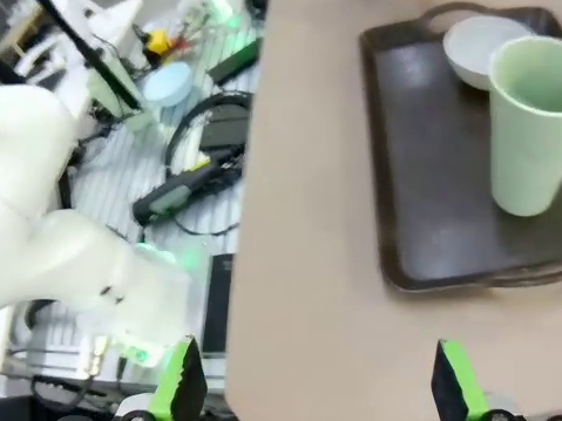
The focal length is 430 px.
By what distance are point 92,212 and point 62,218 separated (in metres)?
0.413

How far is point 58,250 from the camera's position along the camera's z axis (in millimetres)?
411

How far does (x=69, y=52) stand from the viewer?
3.788 feet

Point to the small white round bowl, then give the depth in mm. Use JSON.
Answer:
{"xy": [483, 43], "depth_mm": 451}

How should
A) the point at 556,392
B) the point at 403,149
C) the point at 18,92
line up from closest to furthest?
the point at 556,392, the point at 18,92, the point at 403,149

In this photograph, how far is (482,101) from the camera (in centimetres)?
45.4

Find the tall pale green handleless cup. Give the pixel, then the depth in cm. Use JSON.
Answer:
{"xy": [541, 119], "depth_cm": 24.3}

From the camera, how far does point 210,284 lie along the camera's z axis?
62.5 centimetres

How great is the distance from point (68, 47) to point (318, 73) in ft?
3.261

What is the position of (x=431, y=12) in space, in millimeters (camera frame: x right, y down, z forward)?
(205, -281, 528)

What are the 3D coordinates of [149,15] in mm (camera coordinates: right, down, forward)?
(-1016, -1482, 2924)

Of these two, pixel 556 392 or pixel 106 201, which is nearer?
pixel 556 392

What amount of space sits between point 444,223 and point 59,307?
0.699m

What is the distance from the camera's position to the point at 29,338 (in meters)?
0.718

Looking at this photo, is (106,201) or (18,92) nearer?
(18,92)

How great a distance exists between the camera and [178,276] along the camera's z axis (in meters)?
0.617

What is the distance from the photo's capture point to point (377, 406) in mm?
340

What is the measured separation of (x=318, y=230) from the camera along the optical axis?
1.480 ft

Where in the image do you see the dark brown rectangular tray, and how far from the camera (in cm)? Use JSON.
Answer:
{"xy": [437, 172], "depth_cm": 43.0}

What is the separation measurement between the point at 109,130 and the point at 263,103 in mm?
436
